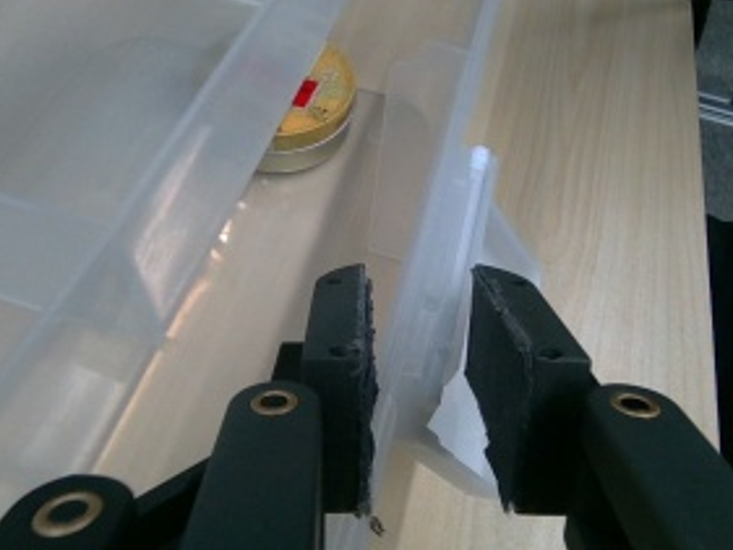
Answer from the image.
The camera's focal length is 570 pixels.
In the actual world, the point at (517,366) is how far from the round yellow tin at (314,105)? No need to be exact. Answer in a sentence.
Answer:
The direct distance between the point at (517,366) and the round yellow tin at (314,105) works out to 19cm.
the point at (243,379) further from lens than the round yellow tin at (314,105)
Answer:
Nope
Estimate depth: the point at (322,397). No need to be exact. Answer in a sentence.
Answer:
From where the picture was taken, the point at (322,397) is about 8cm away.
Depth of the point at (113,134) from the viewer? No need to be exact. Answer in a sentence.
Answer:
Along the camera's viewing axis, the point at (113,134) is 26cm out.
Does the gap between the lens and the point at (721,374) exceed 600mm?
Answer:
Nope
